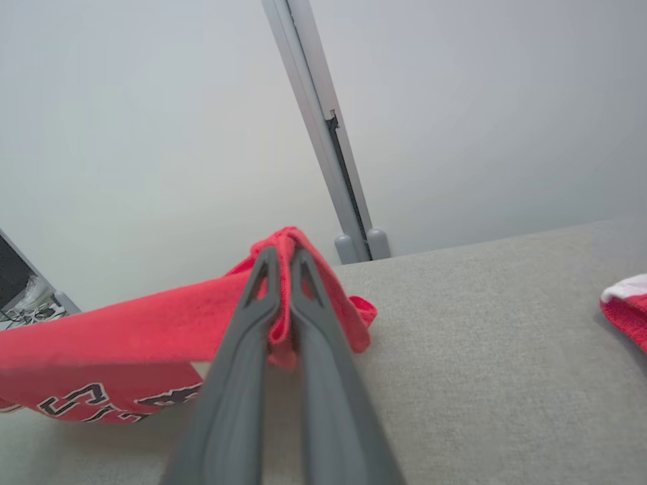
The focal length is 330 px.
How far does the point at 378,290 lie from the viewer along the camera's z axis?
1.246ft

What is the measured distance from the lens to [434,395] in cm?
25.7

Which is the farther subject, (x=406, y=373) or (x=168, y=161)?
(x=168, y=161)

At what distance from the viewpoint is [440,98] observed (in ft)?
1.809

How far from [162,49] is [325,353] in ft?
2.213

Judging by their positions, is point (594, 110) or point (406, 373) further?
point (594, 110)

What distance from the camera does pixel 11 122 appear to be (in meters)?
0.672

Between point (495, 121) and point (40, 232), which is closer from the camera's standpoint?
point (495, 121)

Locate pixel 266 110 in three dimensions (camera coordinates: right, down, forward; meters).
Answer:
(-0.106, -0.244, 0.597)

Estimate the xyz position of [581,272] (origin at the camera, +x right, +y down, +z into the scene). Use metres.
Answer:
(0.234, 0.027, 0.322)

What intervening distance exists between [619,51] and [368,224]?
0.459 m

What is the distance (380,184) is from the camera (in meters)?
0.650

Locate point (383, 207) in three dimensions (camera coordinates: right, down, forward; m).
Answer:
(0.117, -0.071, 0.679)

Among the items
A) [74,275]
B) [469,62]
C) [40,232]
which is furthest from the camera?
[74,275]

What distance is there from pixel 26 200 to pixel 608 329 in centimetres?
117.3

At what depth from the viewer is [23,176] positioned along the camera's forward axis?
2.490ft

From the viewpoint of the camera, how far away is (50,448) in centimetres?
31.1

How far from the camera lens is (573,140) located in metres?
0.561

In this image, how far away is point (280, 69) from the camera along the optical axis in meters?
0.554

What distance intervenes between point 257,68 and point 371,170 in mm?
273

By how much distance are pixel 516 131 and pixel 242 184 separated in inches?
19.79

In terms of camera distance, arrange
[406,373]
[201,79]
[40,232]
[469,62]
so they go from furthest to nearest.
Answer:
1. [40,232]
2. [201,79]
3. [469,62]
4. [406,373]

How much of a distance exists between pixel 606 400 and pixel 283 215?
1.912ft
